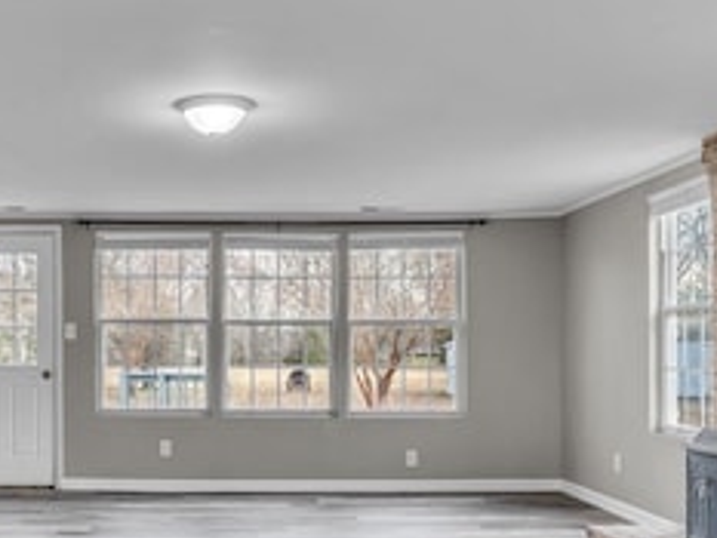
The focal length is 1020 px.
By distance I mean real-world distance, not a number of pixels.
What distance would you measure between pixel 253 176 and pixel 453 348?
2903 millimetres

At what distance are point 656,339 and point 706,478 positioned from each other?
2142mm

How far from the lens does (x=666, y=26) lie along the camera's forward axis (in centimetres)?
386

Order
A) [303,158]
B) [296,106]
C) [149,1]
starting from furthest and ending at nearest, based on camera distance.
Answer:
[303,158] → [296,106] → [149,1]

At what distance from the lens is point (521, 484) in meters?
8.67

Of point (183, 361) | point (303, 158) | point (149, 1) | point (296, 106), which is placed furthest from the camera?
point (183, 361)

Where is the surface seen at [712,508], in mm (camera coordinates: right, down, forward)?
(1580, 1106, 4844)

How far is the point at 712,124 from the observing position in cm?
554

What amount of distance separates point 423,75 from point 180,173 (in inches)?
98.1

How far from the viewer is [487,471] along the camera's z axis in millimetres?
8660

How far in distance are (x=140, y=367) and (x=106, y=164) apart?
2.80 meters

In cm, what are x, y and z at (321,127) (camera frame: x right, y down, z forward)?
(-21, -70, 525)

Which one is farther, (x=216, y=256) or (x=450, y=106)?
(x=216, y=256)

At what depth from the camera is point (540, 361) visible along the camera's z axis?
28.8 feet

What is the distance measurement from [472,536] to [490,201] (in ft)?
8.76

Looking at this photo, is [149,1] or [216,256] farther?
[216,256]

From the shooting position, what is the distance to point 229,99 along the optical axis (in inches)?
178

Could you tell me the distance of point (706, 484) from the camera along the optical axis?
4919 millimetres

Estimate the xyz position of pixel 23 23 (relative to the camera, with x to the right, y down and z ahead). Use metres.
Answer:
(-1.15, -0.84, 3.44)

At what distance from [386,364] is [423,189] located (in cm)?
193

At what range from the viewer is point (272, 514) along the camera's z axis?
7213 mm

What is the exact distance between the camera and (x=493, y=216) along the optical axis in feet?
28.8

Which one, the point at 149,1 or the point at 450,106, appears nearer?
the point at 149,1
